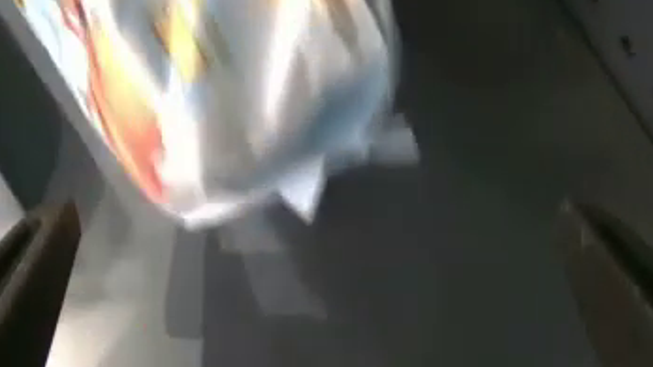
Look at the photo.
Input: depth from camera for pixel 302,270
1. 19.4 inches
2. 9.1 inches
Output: 2.
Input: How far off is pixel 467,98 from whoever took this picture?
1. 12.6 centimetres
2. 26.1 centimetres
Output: 2.
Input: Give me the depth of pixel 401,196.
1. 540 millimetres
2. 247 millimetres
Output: 2.
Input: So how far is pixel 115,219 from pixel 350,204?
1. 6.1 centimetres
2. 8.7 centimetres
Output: 2.
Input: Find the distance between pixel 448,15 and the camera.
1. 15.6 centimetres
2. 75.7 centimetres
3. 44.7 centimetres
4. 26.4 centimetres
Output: 4.
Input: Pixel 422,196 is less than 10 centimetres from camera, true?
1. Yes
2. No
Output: 2.
